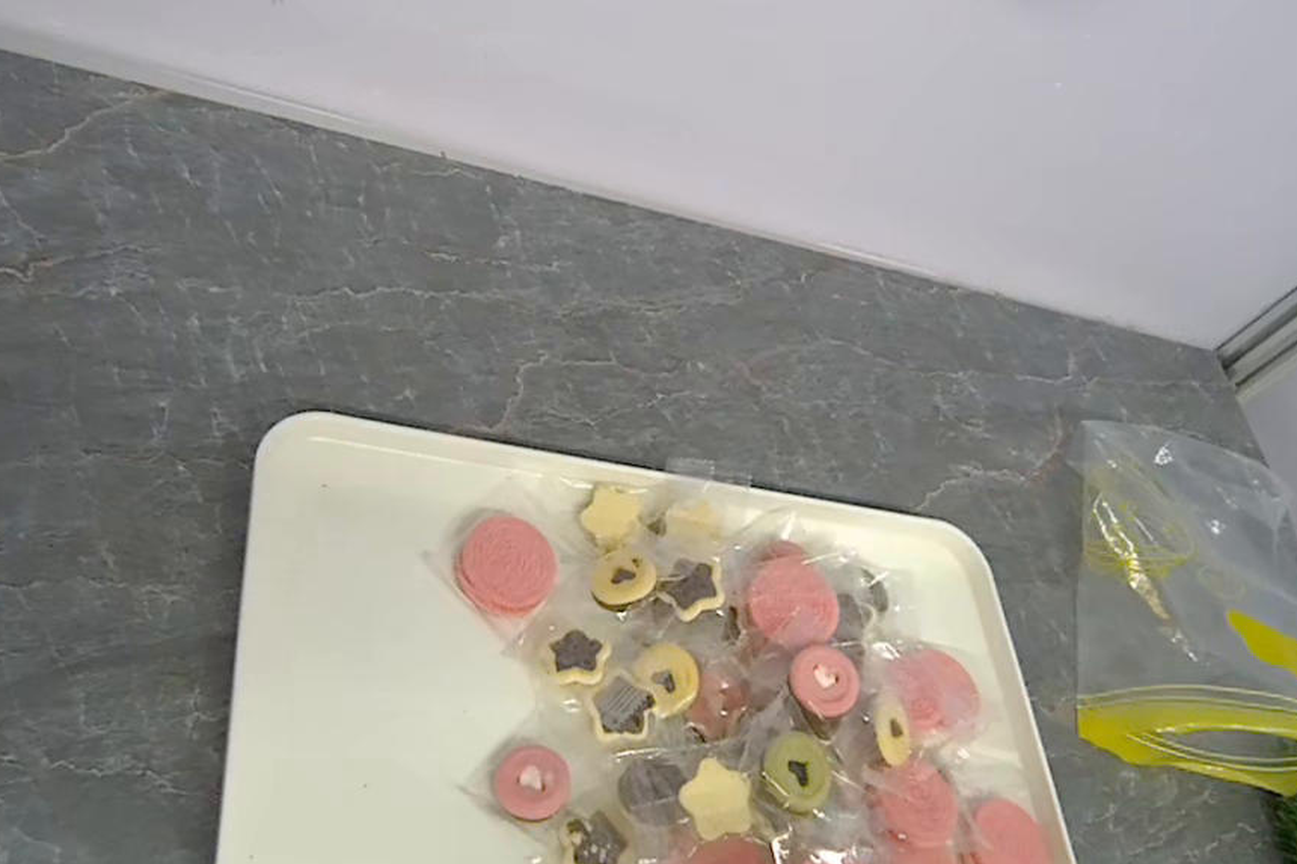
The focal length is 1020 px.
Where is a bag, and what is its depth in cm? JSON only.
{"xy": [1222, 688], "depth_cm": 53.9}
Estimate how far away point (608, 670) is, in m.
0.443
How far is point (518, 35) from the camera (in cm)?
55.5
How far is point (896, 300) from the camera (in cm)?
68.6
